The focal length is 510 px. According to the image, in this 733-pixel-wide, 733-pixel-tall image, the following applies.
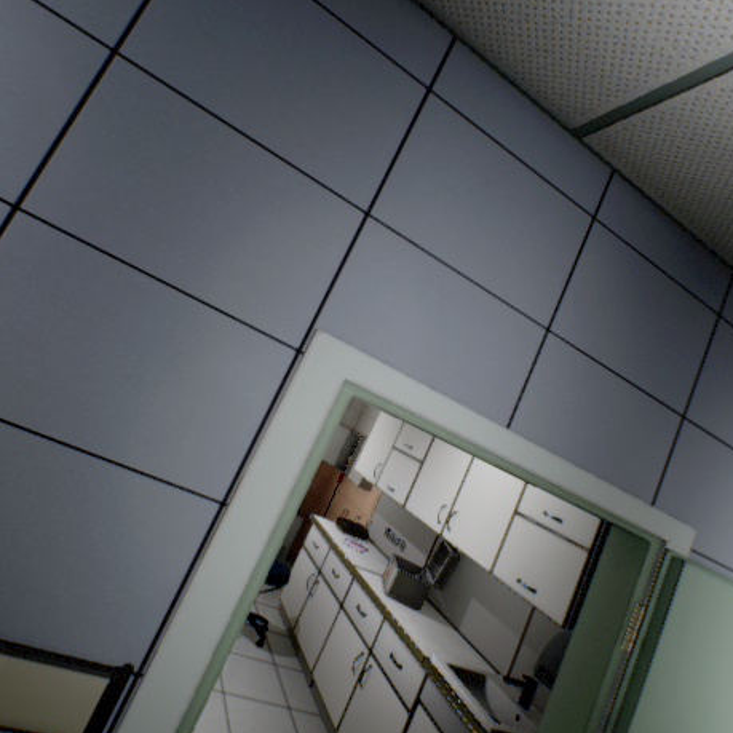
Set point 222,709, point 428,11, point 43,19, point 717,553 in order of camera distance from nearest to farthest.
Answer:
1. point 43,19
2. point 428,11
3. point 717,553
4. point 222,709

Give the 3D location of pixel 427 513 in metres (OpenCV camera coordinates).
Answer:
(0.46, 1.11, 4.00)

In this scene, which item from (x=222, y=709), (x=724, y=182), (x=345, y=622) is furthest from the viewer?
(x=345, y=622)

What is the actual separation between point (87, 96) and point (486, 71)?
1276mm

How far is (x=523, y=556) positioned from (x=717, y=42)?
2613 mm

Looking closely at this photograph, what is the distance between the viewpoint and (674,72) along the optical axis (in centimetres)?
142

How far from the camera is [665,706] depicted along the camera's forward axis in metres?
2.08

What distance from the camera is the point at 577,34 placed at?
144 cm

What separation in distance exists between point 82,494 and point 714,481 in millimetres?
2462

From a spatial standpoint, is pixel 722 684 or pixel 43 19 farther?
pixel 722 684

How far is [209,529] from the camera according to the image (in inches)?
59.1

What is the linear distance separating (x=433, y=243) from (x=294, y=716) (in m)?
3.53

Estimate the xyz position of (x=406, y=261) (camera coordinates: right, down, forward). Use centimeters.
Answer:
(13, -35, 166)

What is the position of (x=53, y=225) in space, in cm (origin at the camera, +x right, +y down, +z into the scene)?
(-80, -36, 129)

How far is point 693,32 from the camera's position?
1.28m

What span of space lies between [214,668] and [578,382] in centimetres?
155

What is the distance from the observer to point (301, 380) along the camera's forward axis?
5.03 feet

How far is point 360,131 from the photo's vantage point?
1.57m

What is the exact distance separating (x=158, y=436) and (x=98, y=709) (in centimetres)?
69

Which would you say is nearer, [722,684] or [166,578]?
[166,578]

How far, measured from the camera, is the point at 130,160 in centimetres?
134

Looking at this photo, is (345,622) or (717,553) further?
(345,622)

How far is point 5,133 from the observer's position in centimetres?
124
